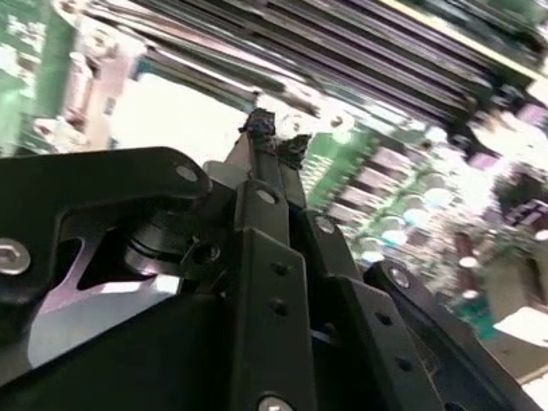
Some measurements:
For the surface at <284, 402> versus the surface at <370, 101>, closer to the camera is the surface at <284, 402>.
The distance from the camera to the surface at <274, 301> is 84mm.
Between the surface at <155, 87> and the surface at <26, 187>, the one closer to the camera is the surface at <26, 187>.
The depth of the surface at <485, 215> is 208mm.
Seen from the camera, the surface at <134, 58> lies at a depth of 164mm.
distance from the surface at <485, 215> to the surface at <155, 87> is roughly 130mm
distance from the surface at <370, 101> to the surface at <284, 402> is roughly 129mm
